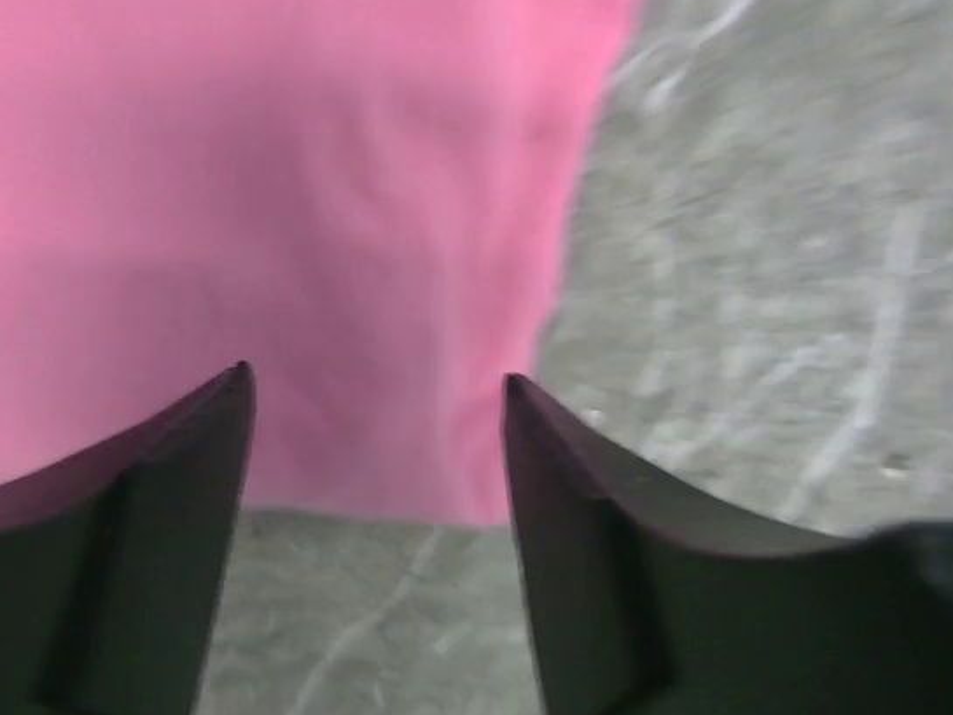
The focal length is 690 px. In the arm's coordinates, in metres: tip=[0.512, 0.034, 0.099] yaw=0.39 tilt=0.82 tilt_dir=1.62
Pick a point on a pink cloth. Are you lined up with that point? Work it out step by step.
Pink cloth: at (179, 130)
Spot straight below the gripper: (312, 335)
Error right in the picture ≈ -0.038 m
Error up in the picture ≈ 0.060 m
Picture right, in the arm's axes = (cos(yaw), sin(yaw)) = (cos(0.39), sin(0.39)) = (0.925, 0.380)
Picture up, in the arm's axes = (-sin(yaw), cos(yaw)) = (-0.380, 0.925)
Move = error right * picture right + error up * picture up = -0.038 * (0.925, 0.380) + 0.060 * (-0.380, 0.925) = (-0.058, 0.041) m
Target = tip + move = (0.512, 0.034) + (-0.058, 0.041) = (0.454, 0.075) m
Distance to move = sqrt((-0.058)^2 + 0.041^2) = 0.071 m
Lined up (within 0.02 m)? 0.071 >= 0.02, so no
